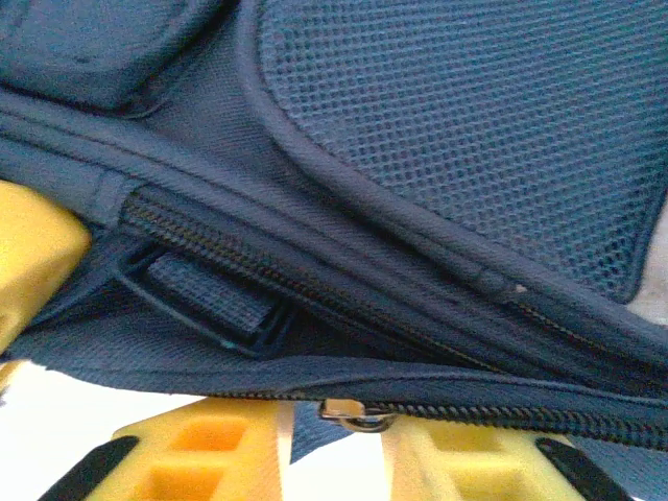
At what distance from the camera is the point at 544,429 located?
6.2 centimetres

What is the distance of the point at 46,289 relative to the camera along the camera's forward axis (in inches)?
2.97

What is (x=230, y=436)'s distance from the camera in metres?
0.072

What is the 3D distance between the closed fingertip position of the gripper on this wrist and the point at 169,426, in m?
0.039

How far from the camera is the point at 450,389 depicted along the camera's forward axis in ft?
0.210

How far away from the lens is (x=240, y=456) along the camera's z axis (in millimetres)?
60

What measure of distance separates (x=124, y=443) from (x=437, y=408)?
0.161 feet

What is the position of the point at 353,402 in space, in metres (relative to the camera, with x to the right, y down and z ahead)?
(0.004, 0.025, 0.067)

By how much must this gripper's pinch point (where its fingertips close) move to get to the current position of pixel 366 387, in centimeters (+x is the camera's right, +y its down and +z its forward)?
(0.4, -1.2, -2.8)

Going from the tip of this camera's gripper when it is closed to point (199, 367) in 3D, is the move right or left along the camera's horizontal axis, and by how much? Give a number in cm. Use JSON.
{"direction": "left", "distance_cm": 2.5}

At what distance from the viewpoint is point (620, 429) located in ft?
0.199

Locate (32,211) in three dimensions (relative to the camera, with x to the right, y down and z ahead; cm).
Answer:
(-6.0, -0.8, 8.1)

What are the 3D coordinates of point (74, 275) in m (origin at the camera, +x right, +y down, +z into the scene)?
(-0.053, 0.005, 0.084)

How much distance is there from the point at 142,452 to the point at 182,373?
0.015m

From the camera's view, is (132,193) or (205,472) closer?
(205,472)

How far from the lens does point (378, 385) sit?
0.217ft

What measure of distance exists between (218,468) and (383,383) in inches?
1.09

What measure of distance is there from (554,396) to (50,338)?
0.092 metres

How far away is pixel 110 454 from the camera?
0.060 m

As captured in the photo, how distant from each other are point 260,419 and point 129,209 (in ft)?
0.156

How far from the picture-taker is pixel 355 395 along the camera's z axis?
0.066 m

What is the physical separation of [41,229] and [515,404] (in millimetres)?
91

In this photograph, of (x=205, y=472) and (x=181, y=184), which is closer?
(x=205, y=472)

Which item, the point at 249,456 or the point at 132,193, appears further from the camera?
the point at 132,193
